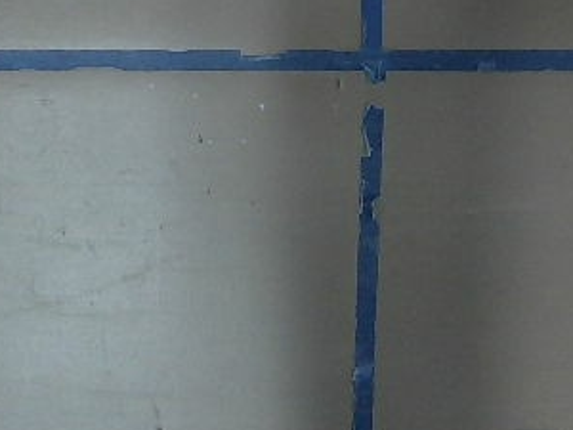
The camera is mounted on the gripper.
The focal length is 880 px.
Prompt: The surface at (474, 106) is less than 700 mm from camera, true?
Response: Yes.

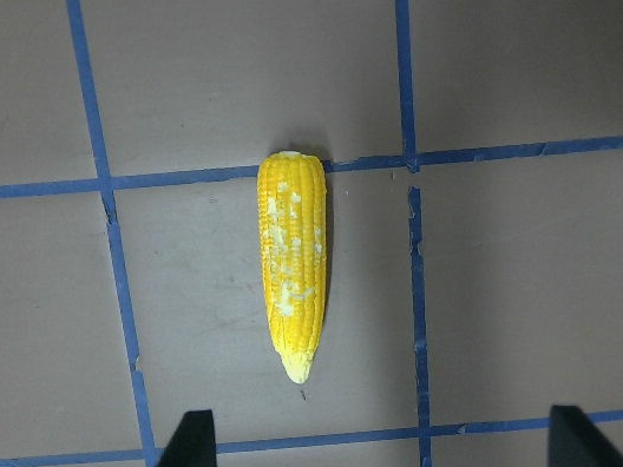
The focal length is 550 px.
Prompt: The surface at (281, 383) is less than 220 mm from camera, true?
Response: No.

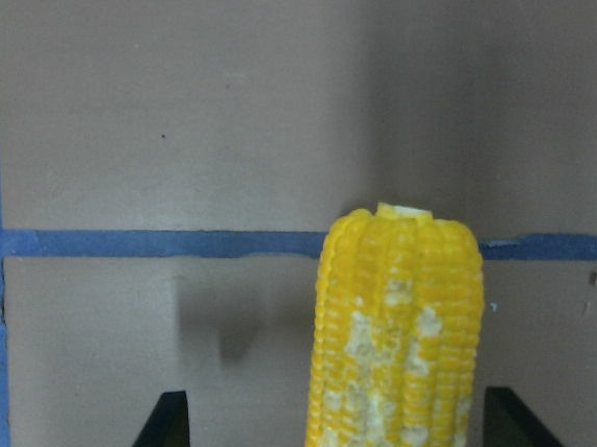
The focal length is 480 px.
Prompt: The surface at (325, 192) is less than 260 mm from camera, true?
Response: Yes.

